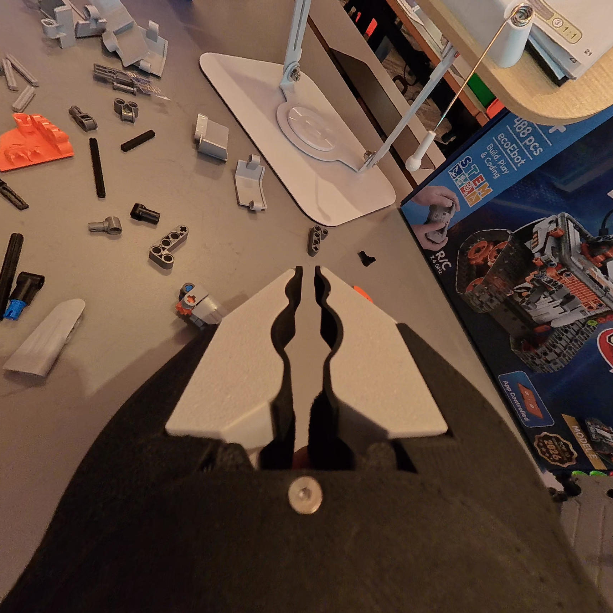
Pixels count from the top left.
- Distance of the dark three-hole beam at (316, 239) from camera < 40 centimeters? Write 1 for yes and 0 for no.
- 1
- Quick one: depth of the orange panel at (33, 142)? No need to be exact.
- ~17 centimeters.
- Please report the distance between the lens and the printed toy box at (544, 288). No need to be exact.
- ~25 centimeters.
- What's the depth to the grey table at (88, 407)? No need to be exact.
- ~14 centimeters.
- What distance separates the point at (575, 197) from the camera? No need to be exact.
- ~23 centimeters.
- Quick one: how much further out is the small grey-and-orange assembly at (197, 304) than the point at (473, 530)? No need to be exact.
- ~11 centimeters.
